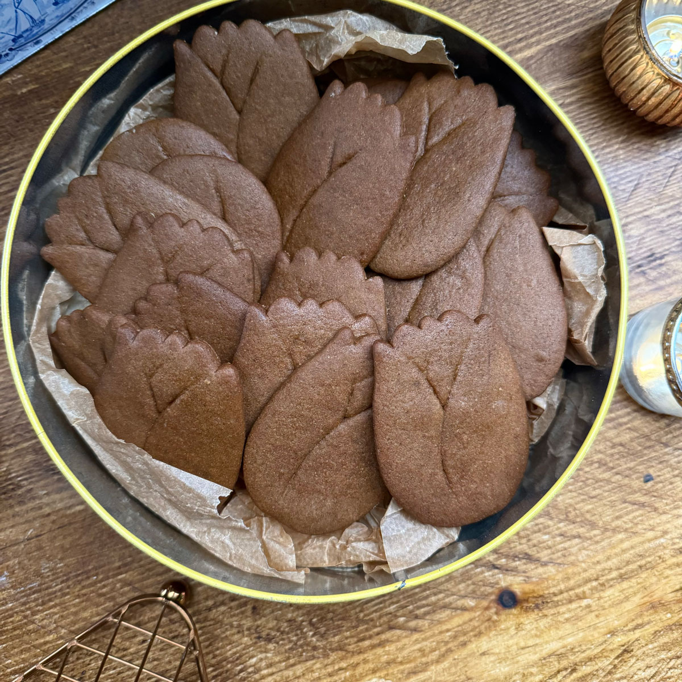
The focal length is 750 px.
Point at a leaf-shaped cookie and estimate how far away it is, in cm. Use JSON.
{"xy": [449, 419], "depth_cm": 29.0}
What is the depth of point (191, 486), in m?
0.281
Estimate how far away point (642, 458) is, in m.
0.329
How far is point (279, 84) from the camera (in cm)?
30.5
